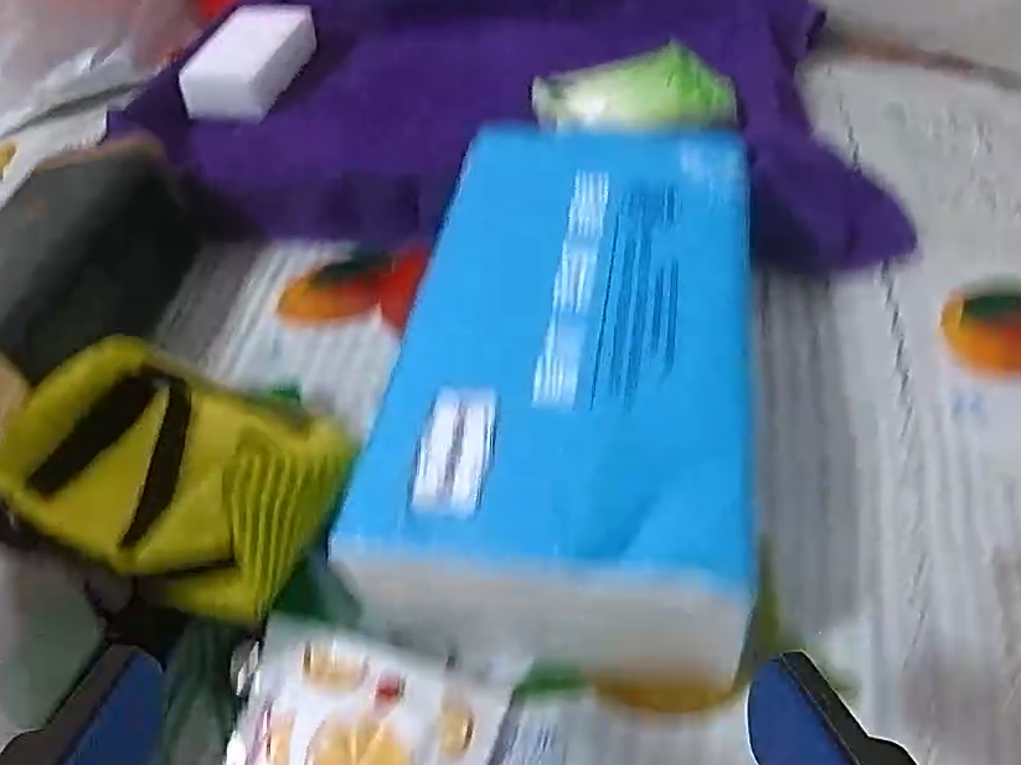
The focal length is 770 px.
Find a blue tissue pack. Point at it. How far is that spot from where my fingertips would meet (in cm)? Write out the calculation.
Where the fingertips would meet: pixel (464, 654), depth ≈ 12.9 cm
Blue tissue pack: pixel (555, 489), depth ≈ 15.1 cm
Ahead = object depth − fingertip depth = 15.1 − 12.9 = 2.2 cm
Right of the fingertips ≈ 1.8 cm
Down from the fingertips ≈ -2.8 cm
Straight-line distance = √(ahead² + right² + down²) = √(2.2² + 1.8² + (-2.8)²) = 4.0 cm
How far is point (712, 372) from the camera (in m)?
0.161
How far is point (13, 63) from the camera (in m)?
0.416
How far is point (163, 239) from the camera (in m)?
0.293
